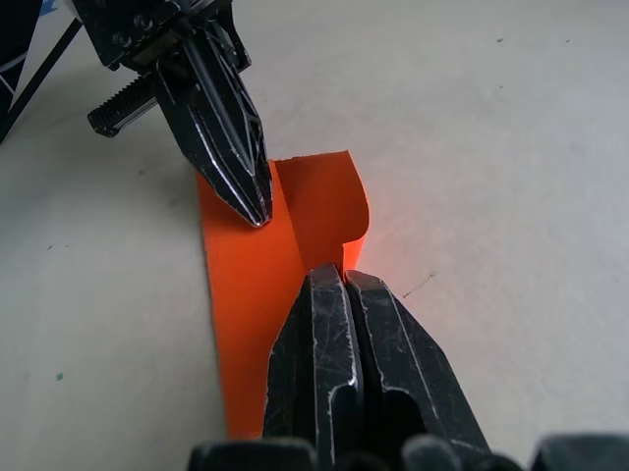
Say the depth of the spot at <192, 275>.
157 millimeters
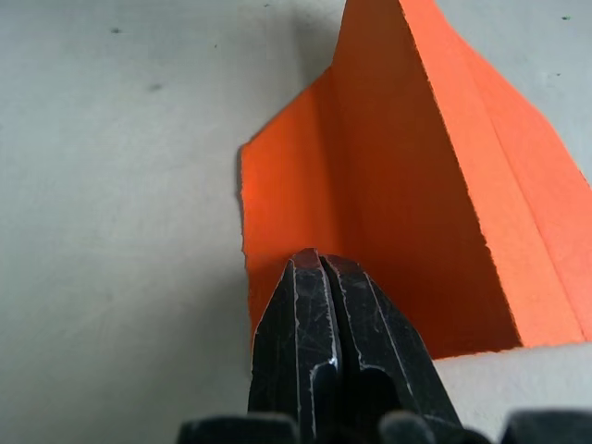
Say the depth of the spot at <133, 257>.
108 millimeters
